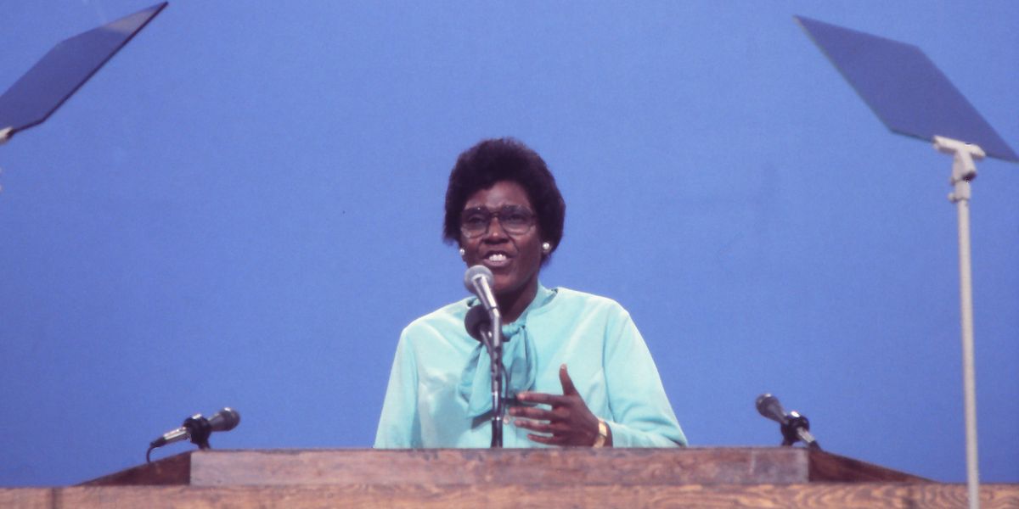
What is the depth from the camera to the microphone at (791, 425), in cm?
1172.5
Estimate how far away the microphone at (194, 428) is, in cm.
1172.5
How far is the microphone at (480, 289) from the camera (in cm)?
1162.8
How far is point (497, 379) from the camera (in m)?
11.58
